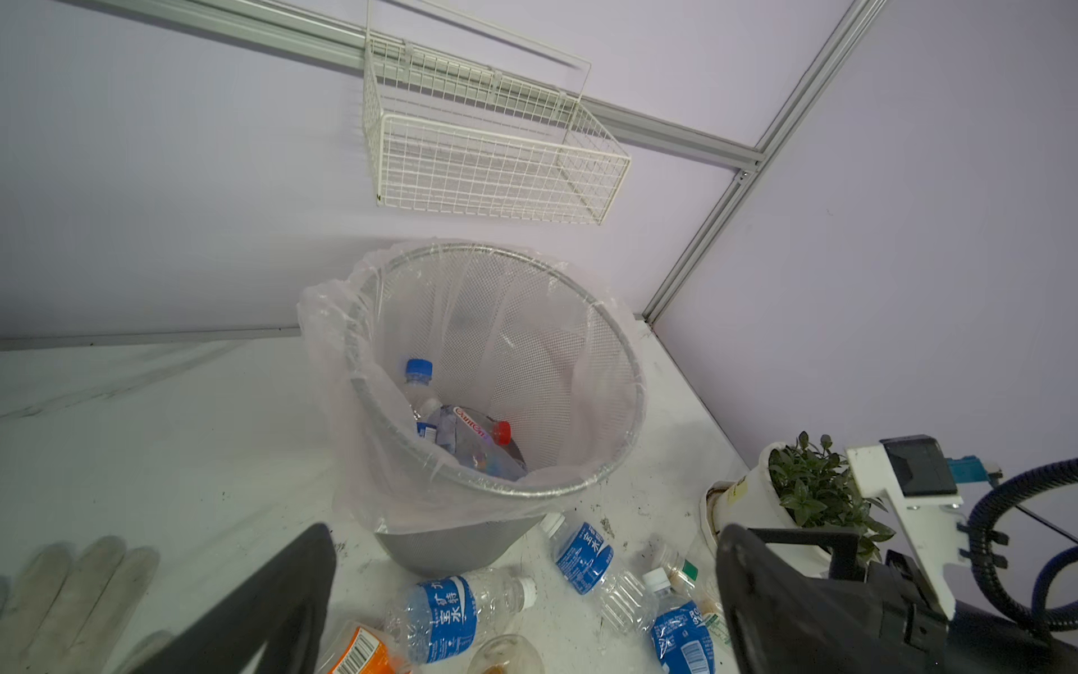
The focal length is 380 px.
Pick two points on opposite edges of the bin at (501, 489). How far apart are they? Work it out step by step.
Real span: about 26.9 cm
Edges: (332, 427), (640, 364)
Apparent span = sqrt((640 - 332)^2 + (427 - 364)^2) = 314 px
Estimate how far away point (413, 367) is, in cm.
45.1
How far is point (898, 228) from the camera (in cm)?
57.0
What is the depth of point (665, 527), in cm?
58.5
